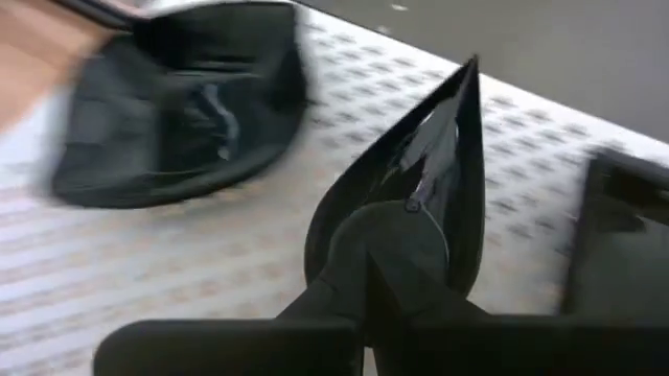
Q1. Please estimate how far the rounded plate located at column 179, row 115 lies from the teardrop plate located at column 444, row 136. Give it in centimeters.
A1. Roughly 9.5 centimeters in a straight line.

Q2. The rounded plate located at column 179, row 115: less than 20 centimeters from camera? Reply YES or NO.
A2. YES.

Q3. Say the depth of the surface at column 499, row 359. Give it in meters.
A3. Roughly 0.036 meters.

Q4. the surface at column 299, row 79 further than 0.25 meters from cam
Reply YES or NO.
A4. NO.

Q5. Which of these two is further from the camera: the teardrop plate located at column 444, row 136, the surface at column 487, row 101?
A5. The surface at column 487, row 101, it's more distant.

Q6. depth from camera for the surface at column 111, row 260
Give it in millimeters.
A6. Close to 122 millimeters.

